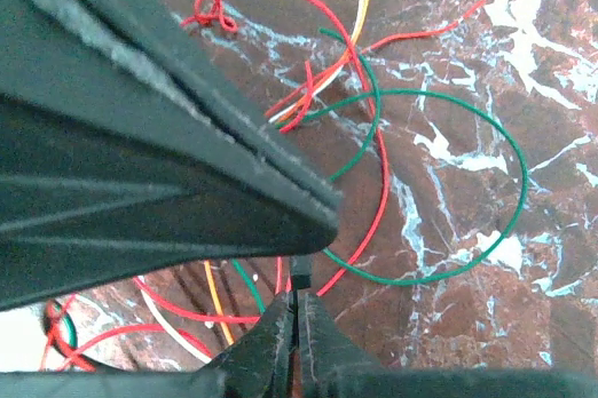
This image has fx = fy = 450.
> fingertips to the knot at (207, 6), forward component along the gripper's axis only?
About 12.8 cm.
> The knot at (207, 6) left of the gripper? True or false?
True.
